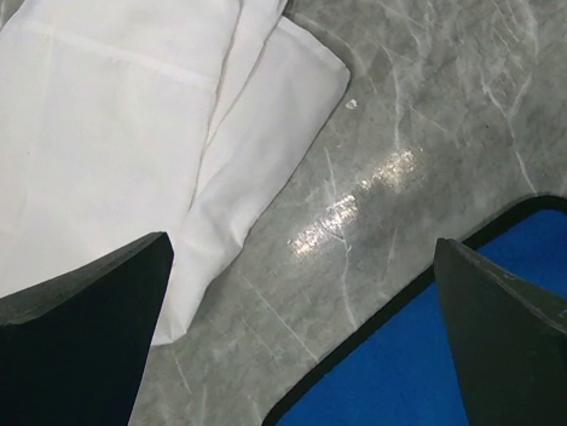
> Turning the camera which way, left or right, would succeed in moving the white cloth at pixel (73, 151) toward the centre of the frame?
left
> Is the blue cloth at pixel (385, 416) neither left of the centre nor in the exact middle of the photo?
yes
